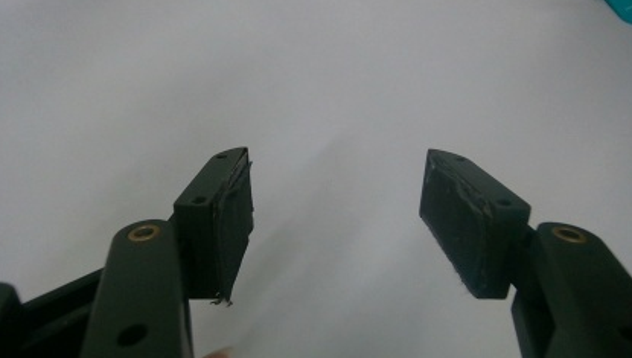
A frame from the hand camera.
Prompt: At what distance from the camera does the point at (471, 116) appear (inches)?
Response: 7.3in

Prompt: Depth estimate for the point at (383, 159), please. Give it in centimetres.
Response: 17.1cm

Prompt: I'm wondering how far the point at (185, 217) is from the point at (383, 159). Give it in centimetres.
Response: 11.7cm

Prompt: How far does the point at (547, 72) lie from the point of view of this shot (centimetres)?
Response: 20.4cm

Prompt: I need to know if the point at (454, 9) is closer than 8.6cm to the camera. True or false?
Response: false

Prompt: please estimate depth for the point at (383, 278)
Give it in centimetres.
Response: 15.1cm

